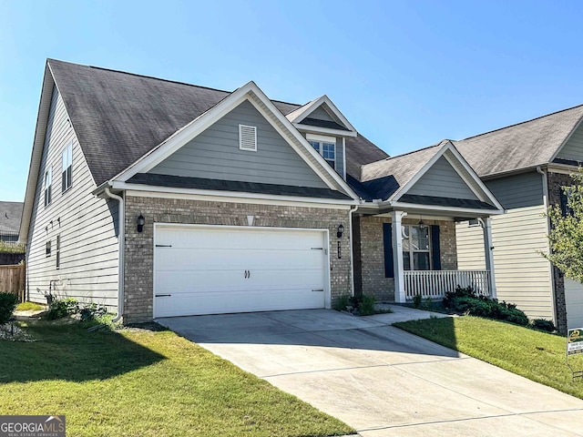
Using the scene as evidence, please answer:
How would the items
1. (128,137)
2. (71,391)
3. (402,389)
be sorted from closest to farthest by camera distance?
1. (71,391)
2. (402,389)
3. (128,137)

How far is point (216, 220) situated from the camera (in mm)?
13141

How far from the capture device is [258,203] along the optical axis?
45.2ft

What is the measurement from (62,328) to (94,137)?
535 centimetres

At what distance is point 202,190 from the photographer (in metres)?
12.7

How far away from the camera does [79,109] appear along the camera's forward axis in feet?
52.5

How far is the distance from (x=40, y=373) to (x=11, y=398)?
129cm

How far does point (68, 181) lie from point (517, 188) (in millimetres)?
15590

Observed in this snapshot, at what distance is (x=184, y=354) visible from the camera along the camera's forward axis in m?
8.88

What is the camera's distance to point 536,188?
63.1 feet

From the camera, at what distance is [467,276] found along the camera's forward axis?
1802 centimetres

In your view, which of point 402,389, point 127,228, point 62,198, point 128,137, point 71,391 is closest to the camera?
point 71,391

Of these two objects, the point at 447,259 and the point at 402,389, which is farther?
the point at 447,259

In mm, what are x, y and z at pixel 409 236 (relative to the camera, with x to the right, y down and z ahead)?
(4030, 607, 18562)

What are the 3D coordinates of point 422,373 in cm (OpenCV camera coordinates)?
(212, 252, 881)

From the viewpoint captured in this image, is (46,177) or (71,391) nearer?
(71,391)

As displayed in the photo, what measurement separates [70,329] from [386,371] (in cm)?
729

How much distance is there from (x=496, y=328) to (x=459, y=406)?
602 centimetres

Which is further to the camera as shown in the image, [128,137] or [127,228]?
[128,137]

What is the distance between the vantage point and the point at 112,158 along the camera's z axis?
1411 centimetres

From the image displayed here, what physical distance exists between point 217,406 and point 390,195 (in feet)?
35.5

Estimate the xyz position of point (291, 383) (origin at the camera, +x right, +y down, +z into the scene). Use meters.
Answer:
(0.01, 2.33, 7.67)

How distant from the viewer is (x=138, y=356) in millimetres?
8664
